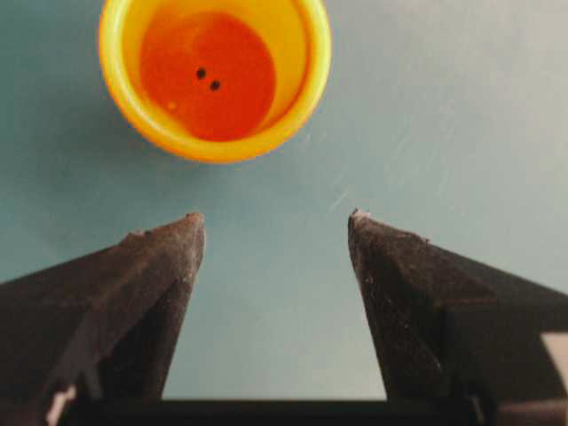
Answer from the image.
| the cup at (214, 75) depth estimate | 220 mm. |
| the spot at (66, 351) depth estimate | 89 mm. |
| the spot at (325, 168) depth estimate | 234 mm. |
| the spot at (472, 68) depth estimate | 241 mm. |
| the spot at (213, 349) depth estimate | 231 mm. |
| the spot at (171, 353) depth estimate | 139 mm. |
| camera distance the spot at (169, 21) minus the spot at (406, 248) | 77 mm. |
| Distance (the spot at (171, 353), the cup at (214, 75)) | 119 mm. |
